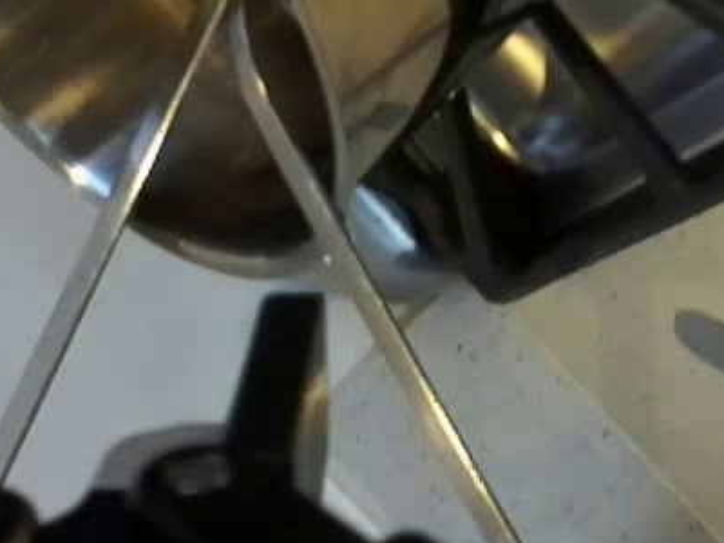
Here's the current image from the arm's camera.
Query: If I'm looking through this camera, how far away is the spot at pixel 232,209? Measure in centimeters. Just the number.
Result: 33.1
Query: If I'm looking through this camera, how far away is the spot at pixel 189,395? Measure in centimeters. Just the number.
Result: 51.6
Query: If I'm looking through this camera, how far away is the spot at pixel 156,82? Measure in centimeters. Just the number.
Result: 36.1
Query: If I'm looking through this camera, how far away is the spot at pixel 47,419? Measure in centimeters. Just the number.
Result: 49.5
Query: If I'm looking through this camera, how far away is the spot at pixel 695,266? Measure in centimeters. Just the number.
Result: 45.7
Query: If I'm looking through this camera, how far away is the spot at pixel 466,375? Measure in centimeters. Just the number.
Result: 54.4
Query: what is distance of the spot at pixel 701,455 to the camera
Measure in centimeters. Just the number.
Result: 52.7
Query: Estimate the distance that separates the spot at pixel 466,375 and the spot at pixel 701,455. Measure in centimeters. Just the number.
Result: 9.9
